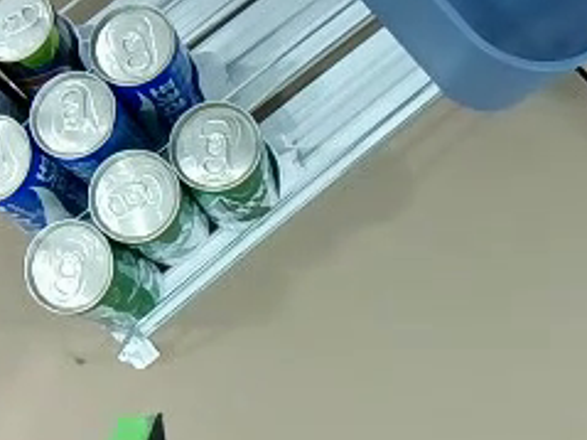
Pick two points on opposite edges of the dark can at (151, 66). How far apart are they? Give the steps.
Real span ≈ 4.5 cm
Endpoints: (119, 91), (181, 43)
Apparent span = √((181 − 119)² + (91 − 43)²) = 78 px
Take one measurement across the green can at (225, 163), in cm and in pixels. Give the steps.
Real span ≈ 4.9 cm
Endpoints: (187, 183), (266, 143)
Apparent span = √((266 − 187)² + (183 − 143)²) = 89 px
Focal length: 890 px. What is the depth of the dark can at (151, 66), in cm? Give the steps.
Depth = focal length × real span ÷ apparent span = 890 × 4.5 ÷ 78 = 51.3 cm
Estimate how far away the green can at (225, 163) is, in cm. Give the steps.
Depth = focal length × real span ÷ apparent span = 890 × 4.9 ÷ 89 = 49.0 cm
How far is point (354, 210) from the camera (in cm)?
61.9
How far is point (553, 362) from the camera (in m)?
0.60
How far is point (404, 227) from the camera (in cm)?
61.8
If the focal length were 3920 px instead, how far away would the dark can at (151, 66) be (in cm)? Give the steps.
Depth = focal length × real span ÷ apparent span = 3920 × 4.5 ÷ 78 = 226.2 cm
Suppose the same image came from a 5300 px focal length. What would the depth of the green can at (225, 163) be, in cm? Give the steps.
Depth = focal length × real span ÷ apparent span = 5300 × 4.9 ÷ 89 = 291.8 cm
